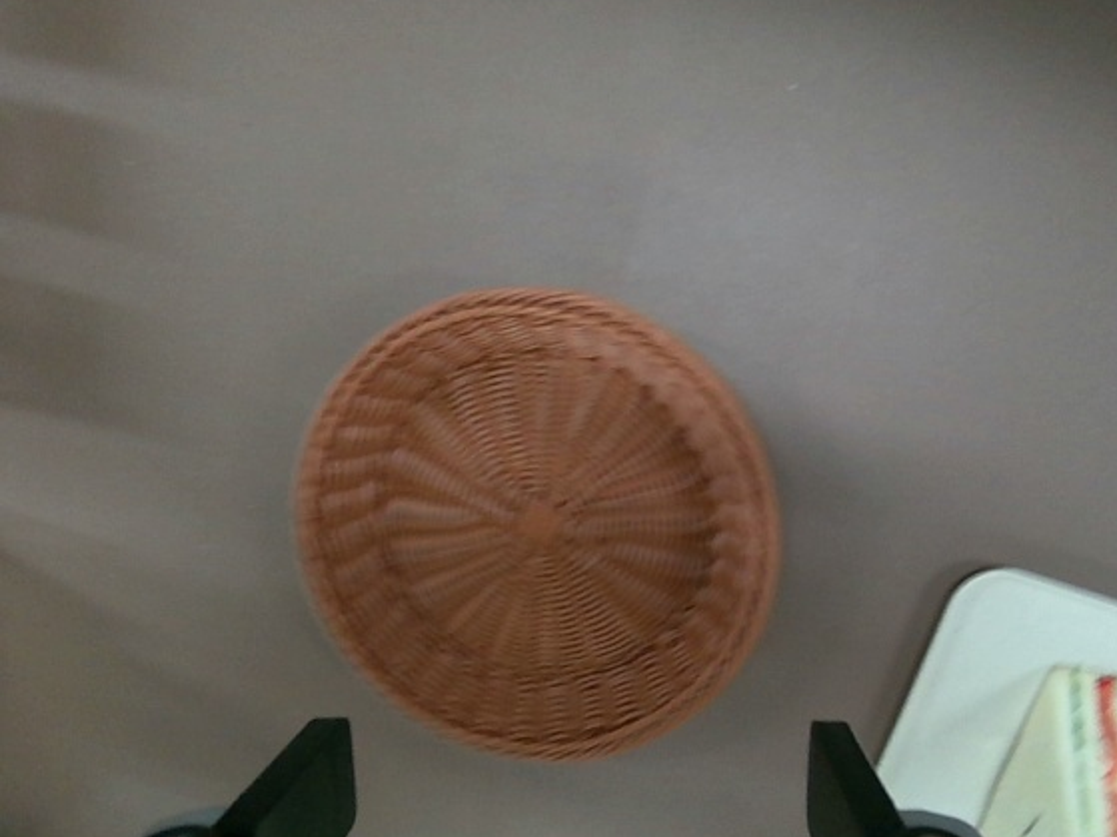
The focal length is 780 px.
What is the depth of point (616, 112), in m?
0.457
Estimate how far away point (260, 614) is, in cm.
55.1
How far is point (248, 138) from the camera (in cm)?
48.1
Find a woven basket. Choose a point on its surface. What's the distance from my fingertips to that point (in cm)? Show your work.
Where the fingertips would meet: at (587, 732), depth ≈ 16.3 cm
Woven basket: at (540, 508), depth ≈ 50.1 cm
Ahead = object depth - fingertip depth = 50.1 - 16.3 = 33.8 cm
Right of the fingertips ≈ -5.5 cm
Down from the fingertips ≈ -3.6 cm
Total distance = sqrt(ahead^2 + right^2 + down^2) = sqrt(33.8^2 + (-5.5)^2 + (-3.6)^2) = 34.4 cm
